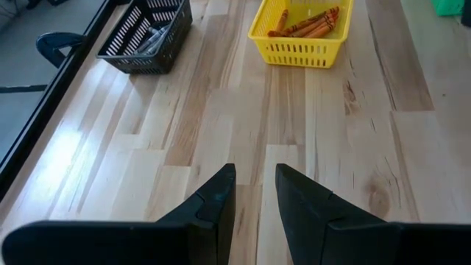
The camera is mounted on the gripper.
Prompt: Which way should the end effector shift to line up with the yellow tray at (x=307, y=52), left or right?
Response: Right.

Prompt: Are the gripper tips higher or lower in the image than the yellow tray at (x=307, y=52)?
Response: Lower.

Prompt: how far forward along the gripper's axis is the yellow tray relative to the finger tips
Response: 0.206 meters.

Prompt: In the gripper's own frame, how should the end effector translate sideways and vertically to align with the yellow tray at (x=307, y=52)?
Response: Right by 0.075 meters; up by 0.050 meters.

